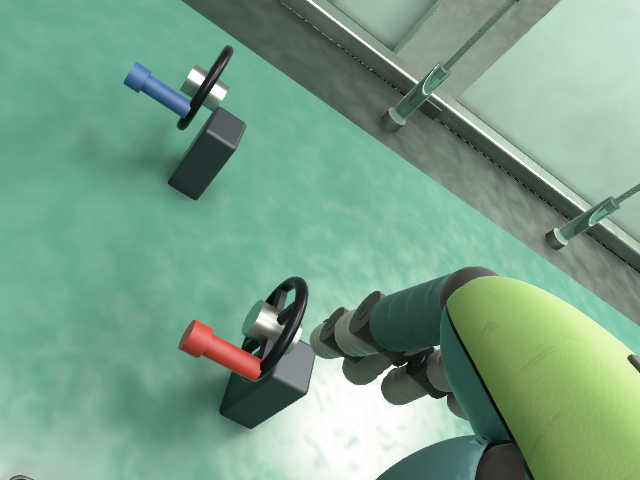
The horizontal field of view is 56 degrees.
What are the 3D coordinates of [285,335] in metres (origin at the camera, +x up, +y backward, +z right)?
(-0.080, -0.500, -0.029)

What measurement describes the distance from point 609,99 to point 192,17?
270.6cm

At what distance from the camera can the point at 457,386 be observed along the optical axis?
0.116 metres

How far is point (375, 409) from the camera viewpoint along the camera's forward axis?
755 mm

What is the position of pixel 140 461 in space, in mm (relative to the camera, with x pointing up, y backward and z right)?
(-207, -555, -167)

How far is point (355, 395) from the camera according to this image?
748mm

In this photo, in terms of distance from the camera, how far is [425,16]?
9.380ft

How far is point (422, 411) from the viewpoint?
0.801 metres

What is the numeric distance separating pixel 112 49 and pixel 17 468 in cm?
56.3

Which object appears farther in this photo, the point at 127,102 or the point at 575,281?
the point at 575,281

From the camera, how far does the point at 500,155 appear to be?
1.325 metres

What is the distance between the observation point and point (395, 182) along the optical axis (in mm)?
1064

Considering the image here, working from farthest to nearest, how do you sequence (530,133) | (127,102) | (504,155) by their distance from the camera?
(530,133)
(504,155)
(127,102)

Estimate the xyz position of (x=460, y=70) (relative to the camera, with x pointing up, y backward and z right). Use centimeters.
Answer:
(84.1, -295.5, 69.7)

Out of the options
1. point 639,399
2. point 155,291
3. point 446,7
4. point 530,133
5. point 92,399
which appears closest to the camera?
point 639,399

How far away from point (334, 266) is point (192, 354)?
1.271 ft

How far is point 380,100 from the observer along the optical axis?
1199 mm

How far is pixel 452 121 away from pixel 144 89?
0.820 meters

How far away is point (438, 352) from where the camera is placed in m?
0.209

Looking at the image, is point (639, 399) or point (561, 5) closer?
point (639, 399)

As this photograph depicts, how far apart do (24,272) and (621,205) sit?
140.74 inches

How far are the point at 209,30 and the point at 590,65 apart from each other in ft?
8.332

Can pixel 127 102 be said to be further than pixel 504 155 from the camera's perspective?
No
